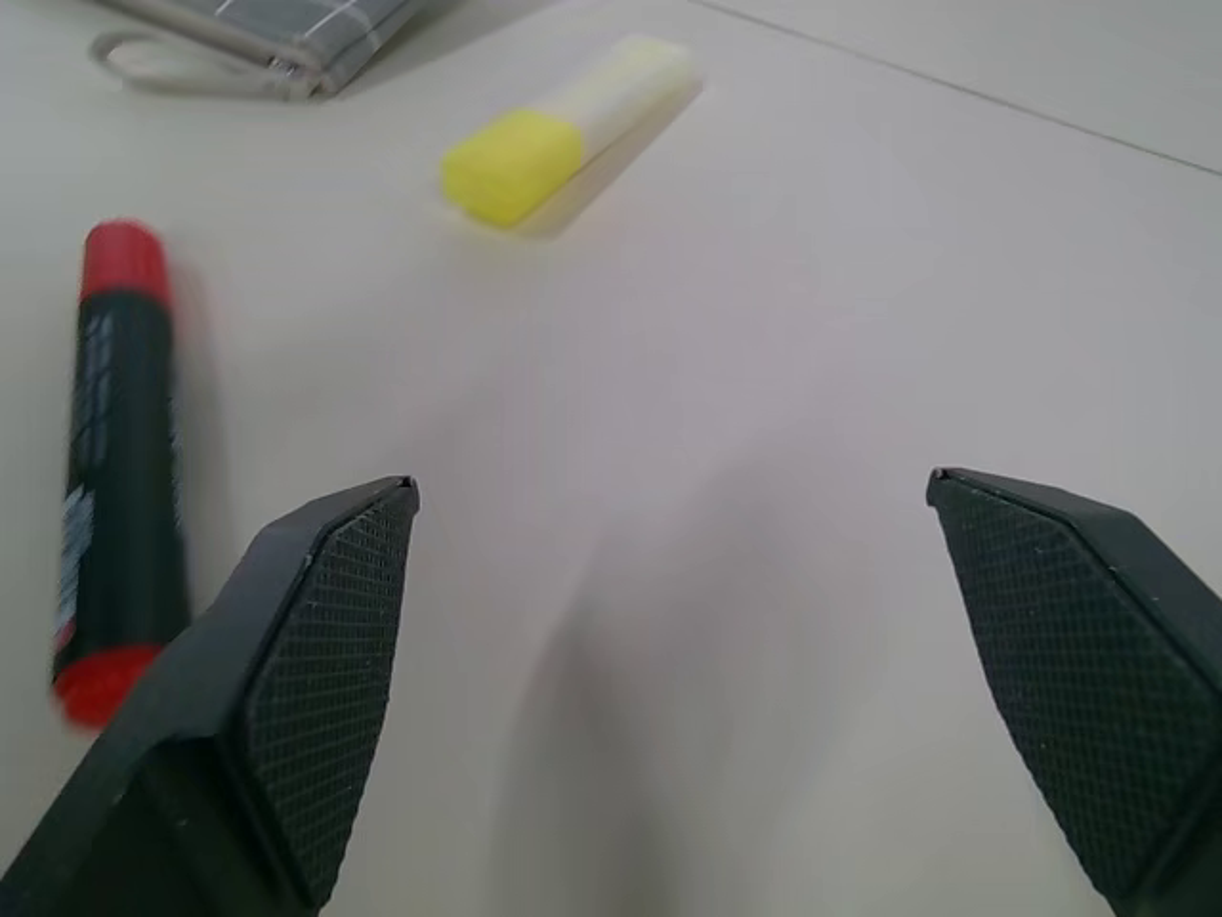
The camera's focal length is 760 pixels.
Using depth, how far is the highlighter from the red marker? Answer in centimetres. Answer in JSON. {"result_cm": 14.2}
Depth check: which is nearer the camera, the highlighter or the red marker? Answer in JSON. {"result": "red marker"}
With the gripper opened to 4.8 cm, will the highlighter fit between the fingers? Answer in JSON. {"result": true}
